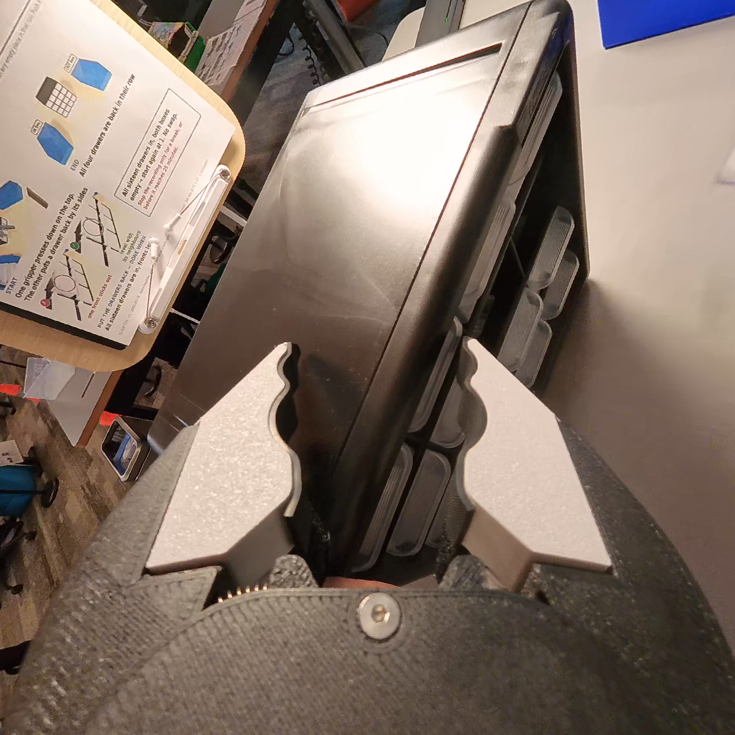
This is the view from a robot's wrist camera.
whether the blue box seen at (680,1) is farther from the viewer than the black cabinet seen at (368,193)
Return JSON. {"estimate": true}
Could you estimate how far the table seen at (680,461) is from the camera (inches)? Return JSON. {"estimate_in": 9}
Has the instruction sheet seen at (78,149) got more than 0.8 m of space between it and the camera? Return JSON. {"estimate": false}
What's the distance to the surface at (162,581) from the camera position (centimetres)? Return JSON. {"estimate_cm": 6}
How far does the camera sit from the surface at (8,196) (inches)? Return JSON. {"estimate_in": 13}
